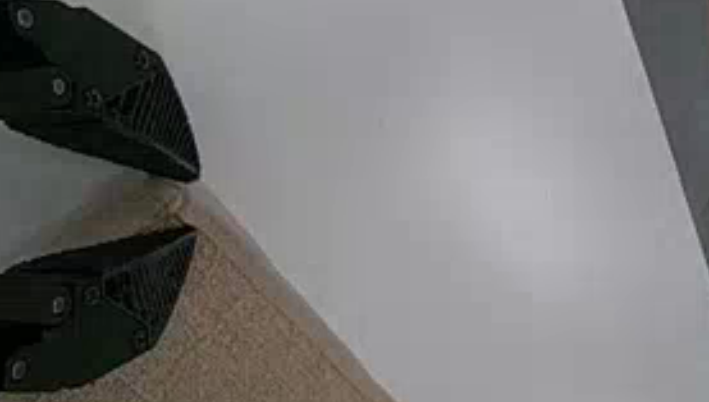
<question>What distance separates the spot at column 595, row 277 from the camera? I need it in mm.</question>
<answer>335</answer>
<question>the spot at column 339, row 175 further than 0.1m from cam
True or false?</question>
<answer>True.</answer>
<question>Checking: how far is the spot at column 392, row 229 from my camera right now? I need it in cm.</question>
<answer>25.0</answer>
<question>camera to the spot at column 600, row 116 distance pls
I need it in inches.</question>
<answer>12.5</answer>
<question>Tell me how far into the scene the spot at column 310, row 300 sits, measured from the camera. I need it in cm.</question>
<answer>23.3</answer>
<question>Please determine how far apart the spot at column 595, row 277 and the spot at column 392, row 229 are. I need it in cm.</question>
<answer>16.0</answer>
